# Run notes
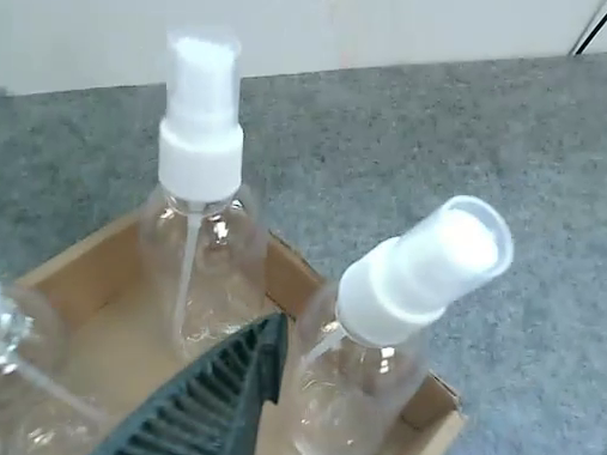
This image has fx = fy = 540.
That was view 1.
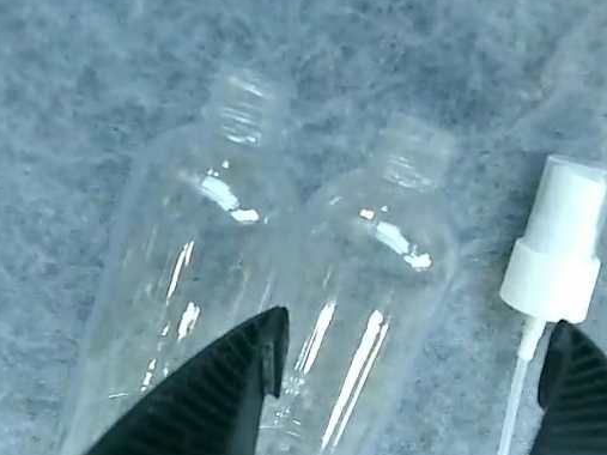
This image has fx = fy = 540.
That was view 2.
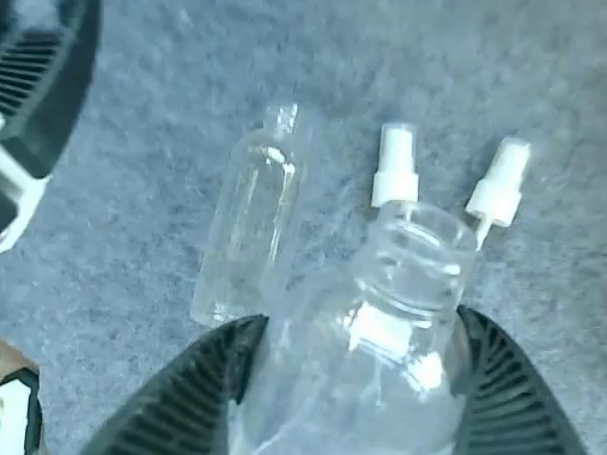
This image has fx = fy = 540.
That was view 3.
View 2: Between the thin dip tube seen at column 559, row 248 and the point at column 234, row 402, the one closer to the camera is the point at column 234, row 402.
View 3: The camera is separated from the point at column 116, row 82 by 0.287 metres.
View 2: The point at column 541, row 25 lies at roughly 0.134 metres from the camera.
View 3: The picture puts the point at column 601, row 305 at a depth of 0.270 metres.
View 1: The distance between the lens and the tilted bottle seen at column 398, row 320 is 0.120 metres.
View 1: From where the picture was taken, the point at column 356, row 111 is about 0.336 metres away.
